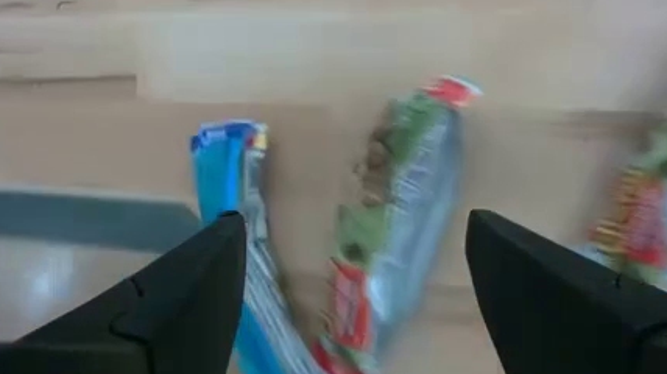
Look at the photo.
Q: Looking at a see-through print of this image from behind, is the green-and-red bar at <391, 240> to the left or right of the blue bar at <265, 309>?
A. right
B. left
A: B. left
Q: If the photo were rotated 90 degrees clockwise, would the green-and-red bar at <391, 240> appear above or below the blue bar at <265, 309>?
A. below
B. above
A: A. below
